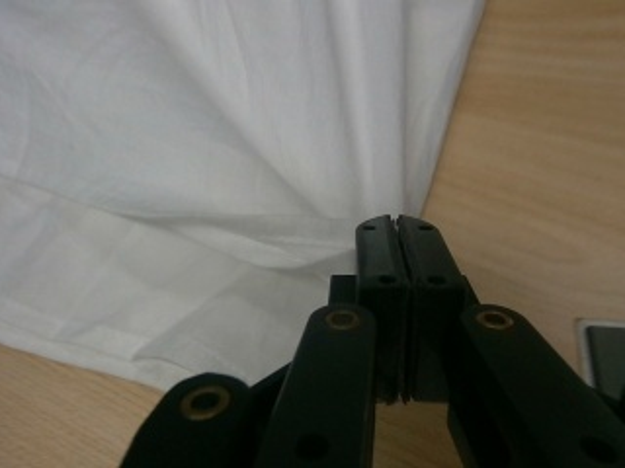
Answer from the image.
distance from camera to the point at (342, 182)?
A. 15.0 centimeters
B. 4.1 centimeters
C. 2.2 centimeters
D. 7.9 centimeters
A
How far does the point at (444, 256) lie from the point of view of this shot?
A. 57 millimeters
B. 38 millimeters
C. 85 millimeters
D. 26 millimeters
C
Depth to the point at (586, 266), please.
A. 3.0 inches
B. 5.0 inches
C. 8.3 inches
B
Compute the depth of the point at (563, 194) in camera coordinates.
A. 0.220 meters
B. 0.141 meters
B
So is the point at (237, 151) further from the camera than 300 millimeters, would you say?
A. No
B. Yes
A
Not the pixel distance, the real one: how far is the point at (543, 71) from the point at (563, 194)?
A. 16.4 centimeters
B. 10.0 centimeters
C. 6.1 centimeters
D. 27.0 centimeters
C
